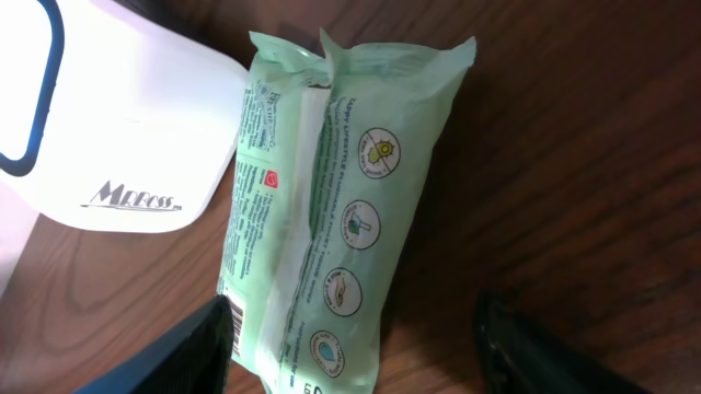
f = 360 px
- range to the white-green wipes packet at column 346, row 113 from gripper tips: 56 mm
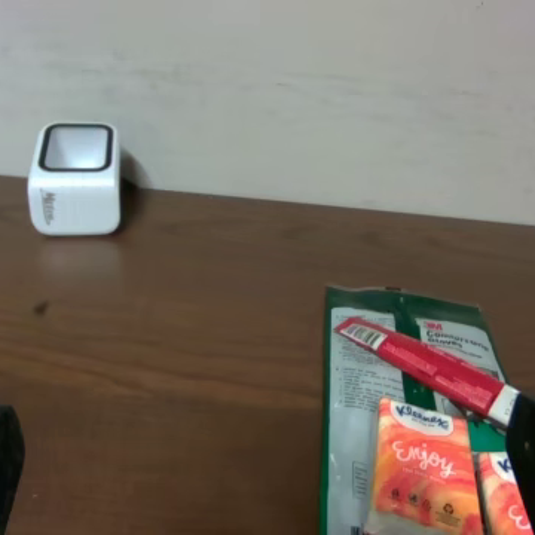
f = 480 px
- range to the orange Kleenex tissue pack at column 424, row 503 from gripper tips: 169 mm
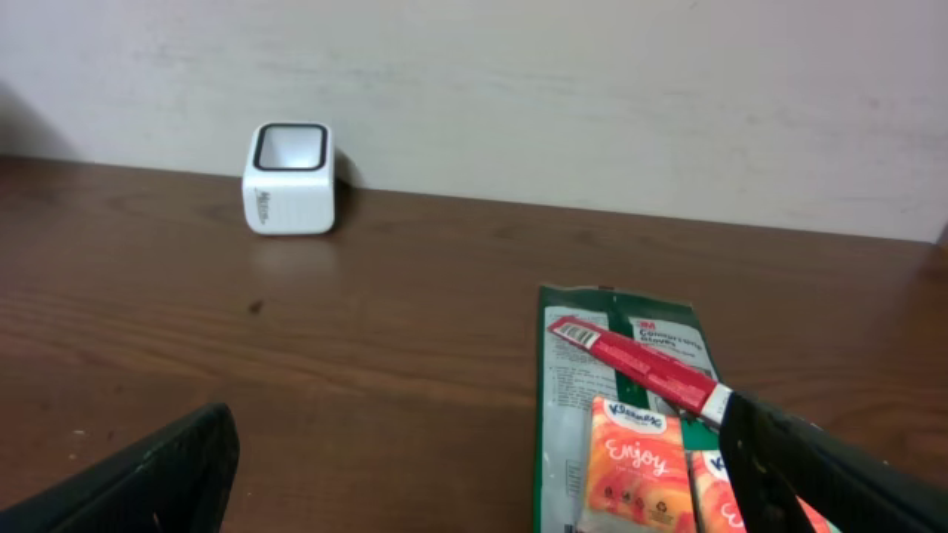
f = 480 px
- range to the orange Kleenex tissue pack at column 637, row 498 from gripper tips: 170 mm
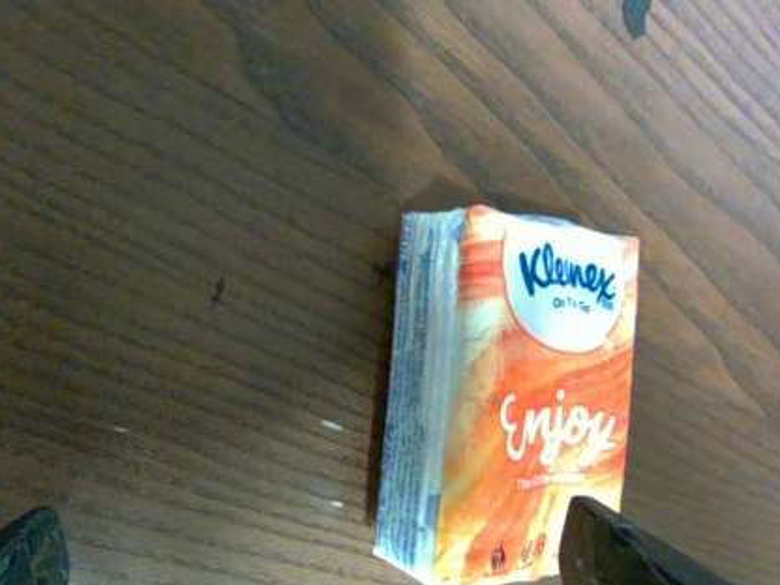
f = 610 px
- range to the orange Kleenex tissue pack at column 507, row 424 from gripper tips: 47 mm
